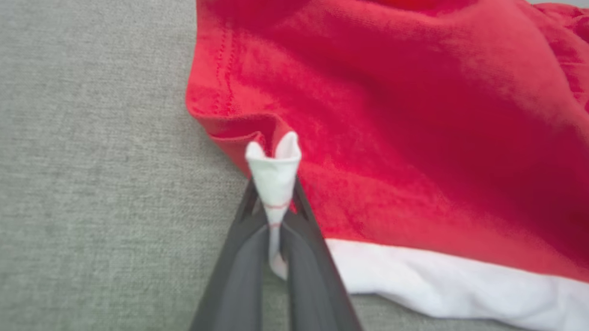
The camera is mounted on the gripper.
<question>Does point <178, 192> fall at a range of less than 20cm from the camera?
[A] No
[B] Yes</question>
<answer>[B]</answer>
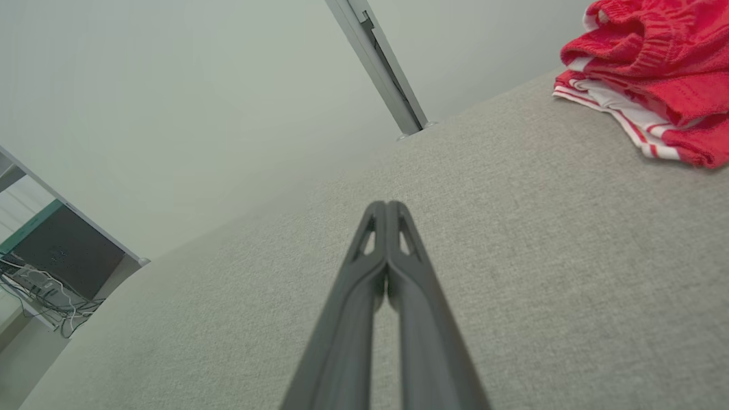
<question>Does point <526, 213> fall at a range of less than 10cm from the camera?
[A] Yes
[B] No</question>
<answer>[B]</answer>
